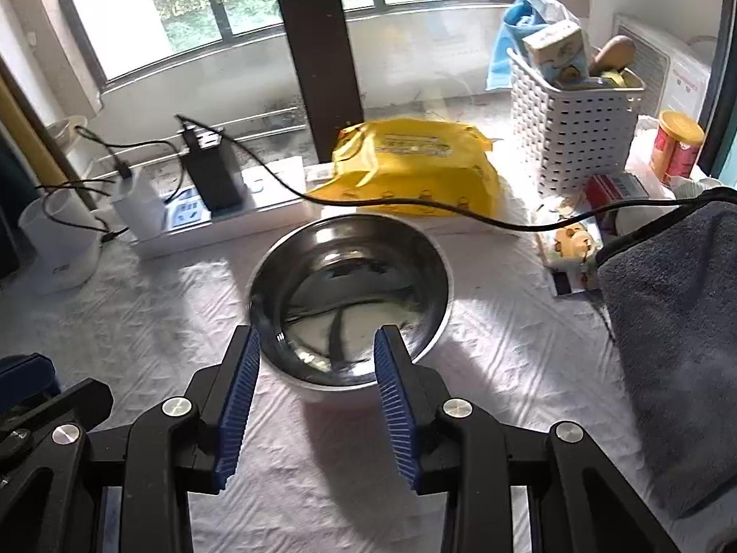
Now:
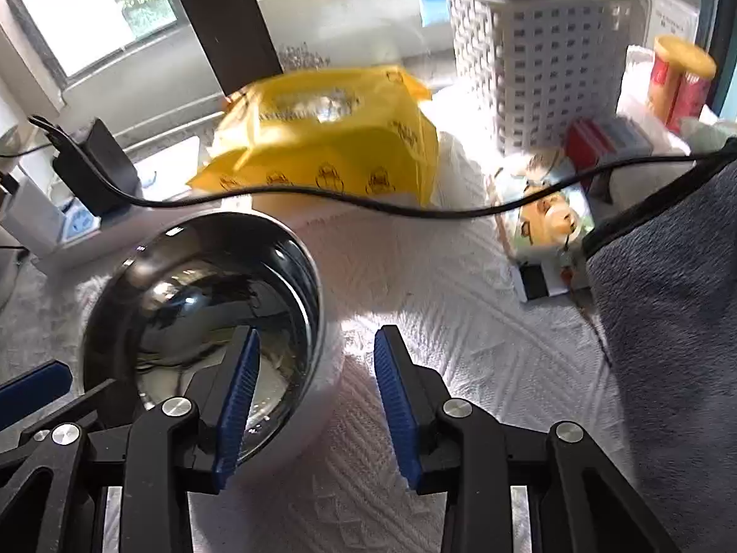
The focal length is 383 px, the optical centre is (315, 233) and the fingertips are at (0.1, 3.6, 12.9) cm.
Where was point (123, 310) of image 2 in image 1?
[283, 275]
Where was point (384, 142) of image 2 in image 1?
[468, 179]
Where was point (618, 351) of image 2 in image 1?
[618, 326]
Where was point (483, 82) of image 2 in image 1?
[532, 142]
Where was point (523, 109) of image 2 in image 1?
[560, 165]
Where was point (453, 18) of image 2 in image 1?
[515, 91]
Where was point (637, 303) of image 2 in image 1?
[631, 295]
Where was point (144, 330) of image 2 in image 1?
[295, 290]
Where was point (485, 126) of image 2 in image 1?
[529, 174]
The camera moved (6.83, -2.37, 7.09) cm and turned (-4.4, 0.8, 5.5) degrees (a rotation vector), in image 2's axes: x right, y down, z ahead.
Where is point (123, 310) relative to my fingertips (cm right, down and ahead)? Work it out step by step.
Same point in image 1: (283, 275)
Lens distortion: too large to triangulate
Depth by eye: about 15.8 cm
Right of the camera: about -8.8 cm
Down from the camera: about 3.5 cm
From the fingertips = (right, down, depth) - fingertips = (-8.8, 3.5, 15.8) - (0.1, 3.6, 12.9) = (-8.9, -0.1, 2.9) cm
Between the fingers? no
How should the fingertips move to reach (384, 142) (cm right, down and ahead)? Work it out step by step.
Same point in image 1: (468, 179)
Lens distortion: too large to triangulate
Depth by eye: about 19.0 cm
Right of the camera = (x - centre x) * depth / focal length = (384 - 315) * 19.0 / 383 = 3.4 cm
Down from the camera = (y - centre y) * depth / focal length = (142 - 233) * 19.0 / 383 = -4.5 cm
From the fingertips = (right, down, depth) - fingertips = (3.4, -4.5, 19.0) - (0.1, 3.6, 12.9) = (3.3, -8.1, 6.1) cm
Between the fingers? no
